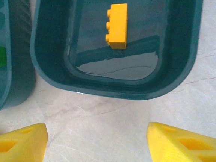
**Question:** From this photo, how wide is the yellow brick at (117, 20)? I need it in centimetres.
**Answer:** Roughly 2.6 cm.

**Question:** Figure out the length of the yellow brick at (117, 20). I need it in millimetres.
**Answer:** Roughly 56 mm.

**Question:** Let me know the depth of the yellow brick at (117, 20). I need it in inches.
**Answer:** Roughly 7.1 in.

